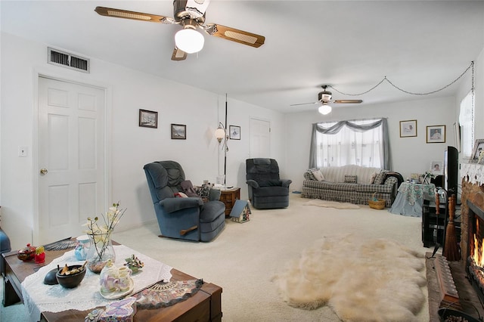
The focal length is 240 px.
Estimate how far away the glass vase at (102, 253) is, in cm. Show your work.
Edge pixels: (99, 234), (99, 273)
Physical size ~ 25.8 cm
Size in pixels = 273 - 234 = 39 px
Depth = focal length * physical size / size in pixels = 240 * 25.8 / 39 = 158.8 cm
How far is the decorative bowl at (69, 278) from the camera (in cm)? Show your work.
Edge pixels: (56, 276), (84, 276)
Physical size ~ 16.0 cm
Size in pixels = 84 - 56 = 28 px
Depth = focal length * physical size / size in pixels = 240 * 16.0 / 28 = 137.1 cm
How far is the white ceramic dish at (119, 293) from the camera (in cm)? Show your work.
Edge pixels: (101, 296), (133, 283)
Physical size ~ 18.8 cm
Size in pixels = sqrt((133 - 101)**2 + (296 - 283)**2) = 35 px
Depth = focal length * physical size / size in pixels = 240 * 18.8 / 35 = 128.9 cm
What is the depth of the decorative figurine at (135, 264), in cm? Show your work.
Edge pixels: (127, 257), (140, 271)
Physical size ~ 12.4 cm
Size in pixels = sqrt((140 - 127)**2 + (271 - 257)**2) = 19 px
Depth = focal length * physical size / size in pixels = 240 * 12.4 / 19 = 156.6 cm
